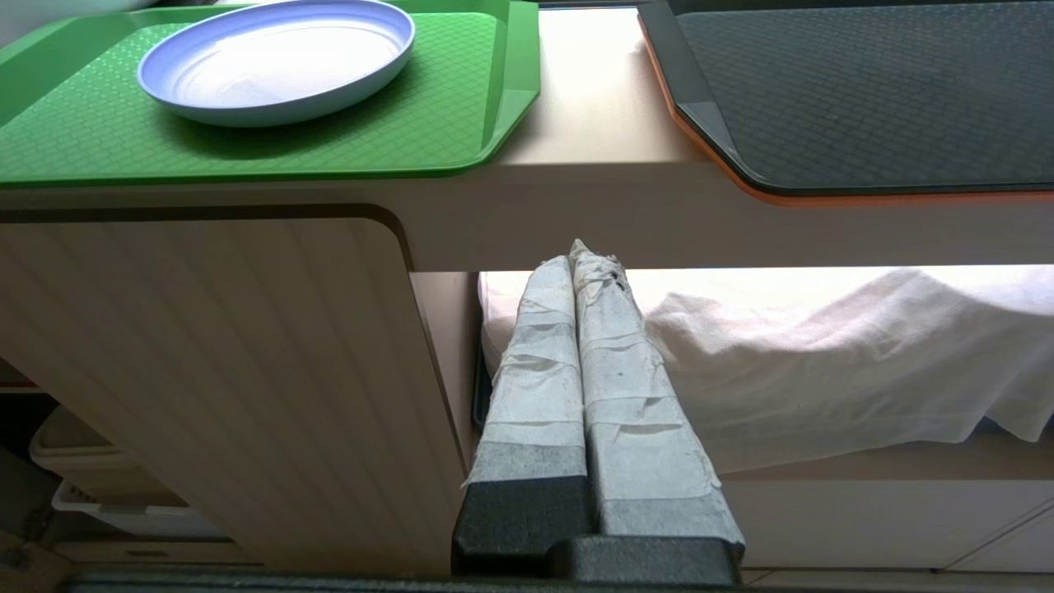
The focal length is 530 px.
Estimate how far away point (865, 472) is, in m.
0.684
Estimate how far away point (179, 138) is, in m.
0.354
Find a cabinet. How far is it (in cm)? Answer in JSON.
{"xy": [205, 371], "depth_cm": 49.4}
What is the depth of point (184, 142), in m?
0.351
